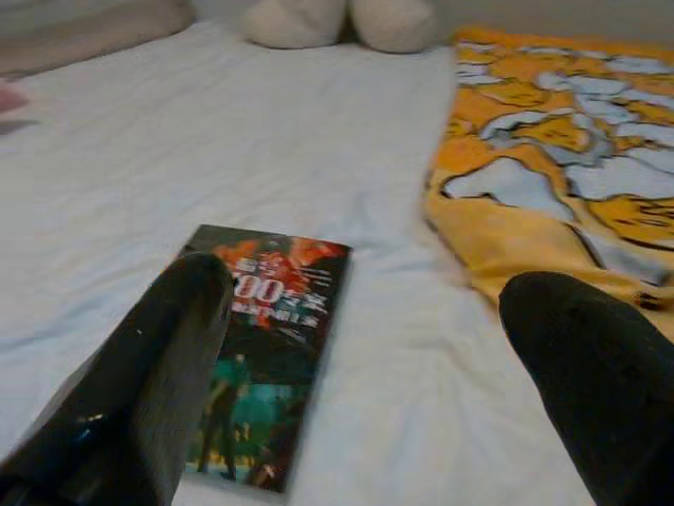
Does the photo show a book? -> Yes.
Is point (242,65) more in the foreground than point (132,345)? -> No.
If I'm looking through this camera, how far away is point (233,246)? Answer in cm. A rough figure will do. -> 38 cm.
